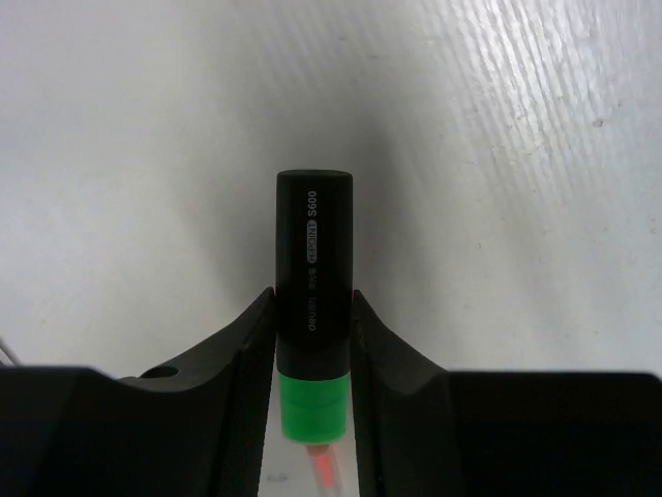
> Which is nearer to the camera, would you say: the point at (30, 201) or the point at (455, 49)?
The point at (455, 49).
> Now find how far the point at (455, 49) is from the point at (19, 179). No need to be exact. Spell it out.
One hundred eighty-three millimetres.
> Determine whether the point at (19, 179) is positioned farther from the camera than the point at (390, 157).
Yes.
